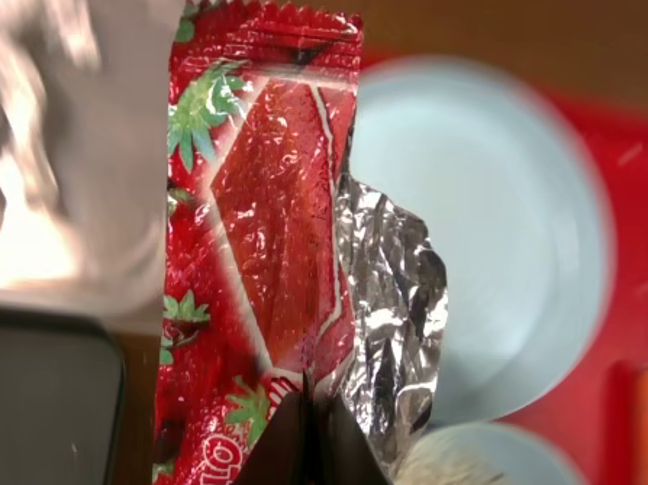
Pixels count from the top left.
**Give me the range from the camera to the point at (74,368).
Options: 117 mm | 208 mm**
208 mm

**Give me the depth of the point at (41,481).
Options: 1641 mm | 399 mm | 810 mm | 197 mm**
197 mm

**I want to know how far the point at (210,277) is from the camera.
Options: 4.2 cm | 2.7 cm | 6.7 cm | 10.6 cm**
10.6 cm

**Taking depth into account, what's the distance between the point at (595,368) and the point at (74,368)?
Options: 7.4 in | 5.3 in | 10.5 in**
10.5 in

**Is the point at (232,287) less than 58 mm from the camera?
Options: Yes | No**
No

